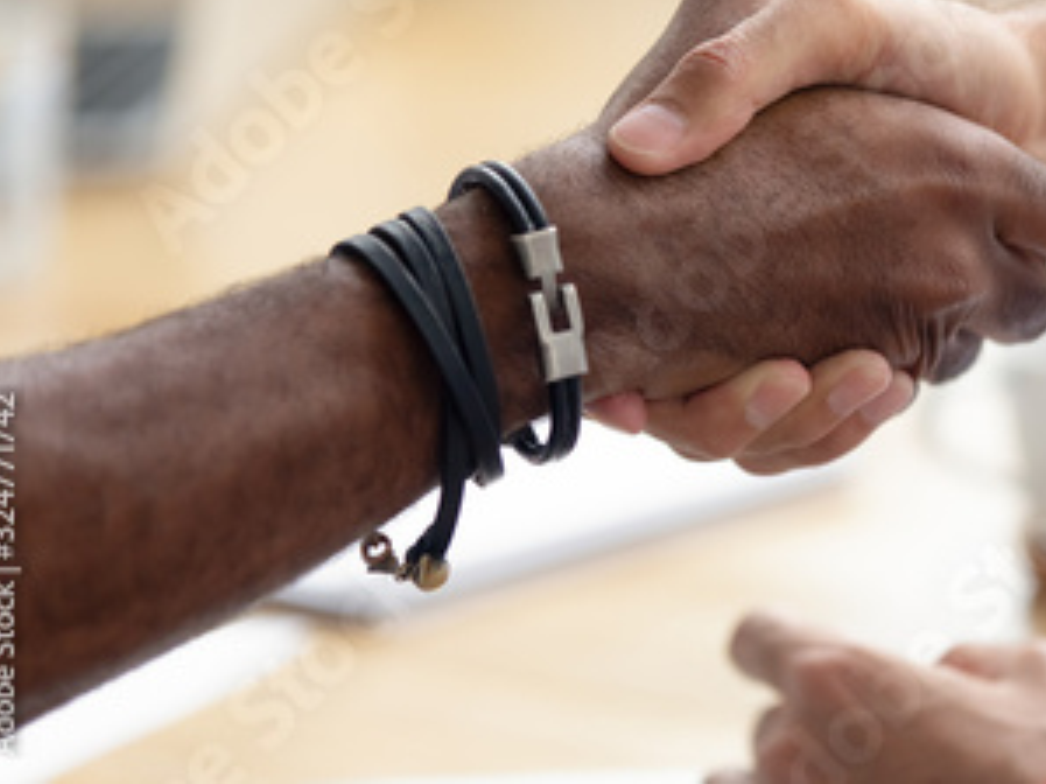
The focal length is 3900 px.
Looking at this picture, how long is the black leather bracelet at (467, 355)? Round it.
11cm.
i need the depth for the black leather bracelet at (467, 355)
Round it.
99cm.
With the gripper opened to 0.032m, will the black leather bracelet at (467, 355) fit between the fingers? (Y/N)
N.
